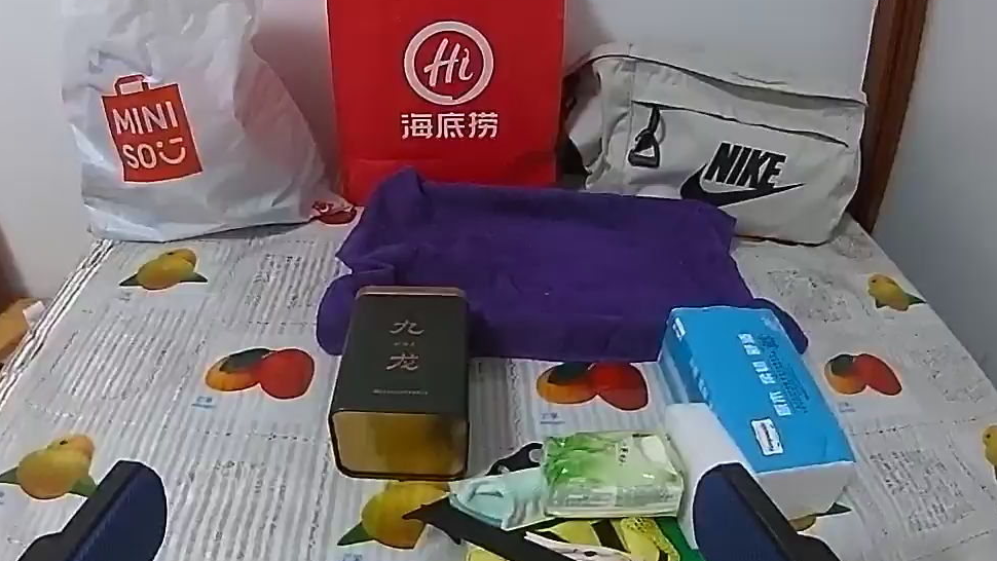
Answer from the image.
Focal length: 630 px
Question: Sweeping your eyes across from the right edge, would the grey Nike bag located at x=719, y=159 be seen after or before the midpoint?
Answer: before

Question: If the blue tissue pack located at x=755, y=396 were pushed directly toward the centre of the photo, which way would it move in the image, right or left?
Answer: left

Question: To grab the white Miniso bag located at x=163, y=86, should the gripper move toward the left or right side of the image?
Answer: left

